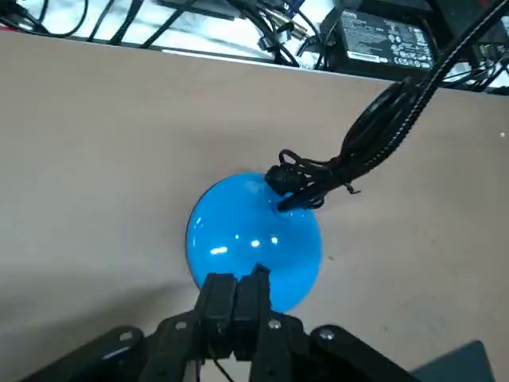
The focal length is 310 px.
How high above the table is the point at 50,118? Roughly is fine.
~0 cm
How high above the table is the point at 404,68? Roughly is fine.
~3 cm
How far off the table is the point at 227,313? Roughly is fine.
~17 cm
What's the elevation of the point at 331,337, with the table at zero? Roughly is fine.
~20 cm
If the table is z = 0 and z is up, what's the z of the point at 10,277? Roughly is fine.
~0 cm
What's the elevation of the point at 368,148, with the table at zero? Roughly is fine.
~15 cm
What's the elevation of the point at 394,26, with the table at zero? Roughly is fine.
~3 cm
